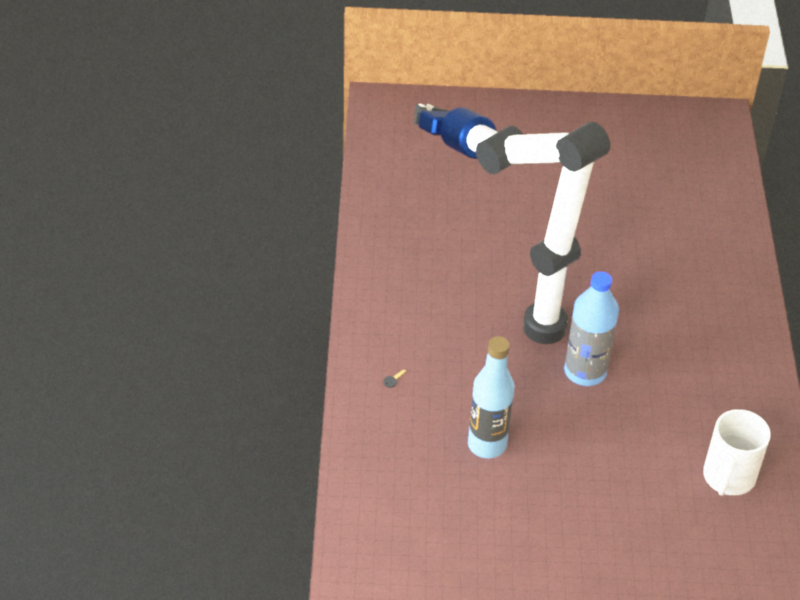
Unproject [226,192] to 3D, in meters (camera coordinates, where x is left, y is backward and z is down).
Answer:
(0.403, -3.793, -0.249)

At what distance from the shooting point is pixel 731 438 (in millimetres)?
2497

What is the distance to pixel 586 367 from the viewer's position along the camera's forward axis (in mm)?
2580

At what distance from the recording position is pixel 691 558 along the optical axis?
2.394m

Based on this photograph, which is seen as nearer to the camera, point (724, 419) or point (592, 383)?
point (724, 419)

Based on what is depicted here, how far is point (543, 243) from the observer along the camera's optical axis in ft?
8.328

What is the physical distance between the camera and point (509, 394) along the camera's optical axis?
2.412 metres

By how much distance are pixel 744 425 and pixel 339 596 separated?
66.5 centimetres

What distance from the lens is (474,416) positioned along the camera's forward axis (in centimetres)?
245.6

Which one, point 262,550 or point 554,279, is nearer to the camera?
point 554,279

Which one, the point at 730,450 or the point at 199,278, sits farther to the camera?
the point at 199,278

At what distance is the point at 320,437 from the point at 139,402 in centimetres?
38.3

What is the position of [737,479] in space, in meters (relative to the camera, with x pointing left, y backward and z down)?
(-0.505, -2.445, 0.269)

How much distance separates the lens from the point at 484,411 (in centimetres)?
242.9

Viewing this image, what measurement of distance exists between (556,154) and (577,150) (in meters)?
0.050

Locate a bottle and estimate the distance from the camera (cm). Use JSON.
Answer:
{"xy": [592, 332], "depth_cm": 252.0}

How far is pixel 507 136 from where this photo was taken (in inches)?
95.99

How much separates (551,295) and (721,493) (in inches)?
16.40
